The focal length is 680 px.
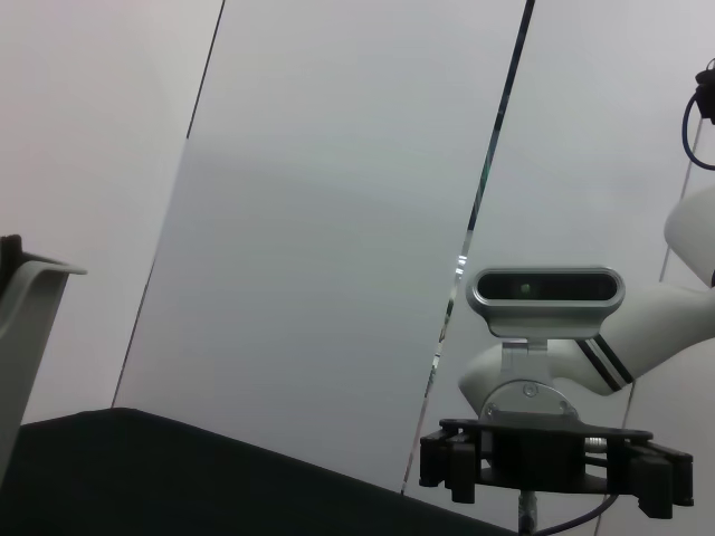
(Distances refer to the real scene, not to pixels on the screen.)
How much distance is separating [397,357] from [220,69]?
17.87 inches

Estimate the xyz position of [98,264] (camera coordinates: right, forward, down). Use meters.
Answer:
(-0.298, 0.814, -0.009)

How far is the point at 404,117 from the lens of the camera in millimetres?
893

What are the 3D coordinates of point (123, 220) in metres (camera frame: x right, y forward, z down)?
(-0.277, 0.838, -0.062)

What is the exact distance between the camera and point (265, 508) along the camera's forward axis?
66.9cm

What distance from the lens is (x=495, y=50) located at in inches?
34.92

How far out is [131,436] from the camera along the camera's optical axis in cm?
79.9

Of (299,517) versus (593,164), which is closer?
(299,517)

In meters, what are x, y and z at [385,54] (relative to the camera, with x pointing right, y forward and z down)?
(0.047, 0.901, -0.287)

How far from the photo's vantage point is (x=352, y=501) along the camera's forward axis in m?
0.761

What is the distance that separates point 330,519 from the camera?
2.239 ft

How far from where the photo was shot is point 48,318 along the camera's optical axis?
1.104ft

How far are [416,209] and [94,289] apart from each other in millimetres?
410

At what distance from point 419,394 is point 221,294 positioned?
0.291 meters

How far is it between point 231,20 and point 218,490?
61.1 cm

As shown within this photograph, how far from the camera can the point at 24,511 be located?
525mm

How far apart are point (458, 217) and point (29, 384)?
2.077ft

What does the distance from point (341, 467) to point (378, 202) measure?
1.135 ft

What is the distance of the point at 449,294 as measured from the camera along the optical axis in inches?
34.51

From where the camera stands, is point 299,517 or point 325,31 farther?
point 325,31
